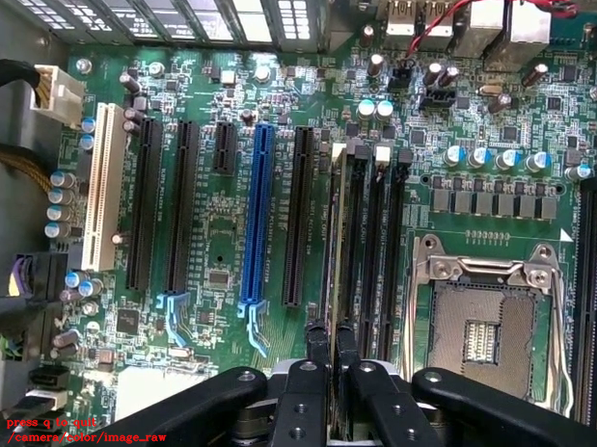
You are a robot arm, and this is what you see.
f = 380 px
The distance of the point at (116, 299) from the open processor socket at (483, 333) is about 191 millimeters.
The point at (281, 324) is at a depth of 195 millimeters.
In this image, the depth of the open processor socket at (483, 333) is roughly 185 millimeters.
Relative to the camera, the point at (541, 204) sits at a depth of 183 millimeters.
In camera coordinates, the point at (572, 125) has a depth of 190 millimeters.
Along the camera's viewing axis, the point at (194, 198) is 201 millimeters out.
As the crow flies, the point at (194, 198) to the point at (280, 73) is 80 millimeters.
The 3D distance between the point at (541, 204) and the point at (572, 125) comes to 45 millimeters.
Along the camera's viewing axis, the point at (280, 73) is 202 millimeters out.
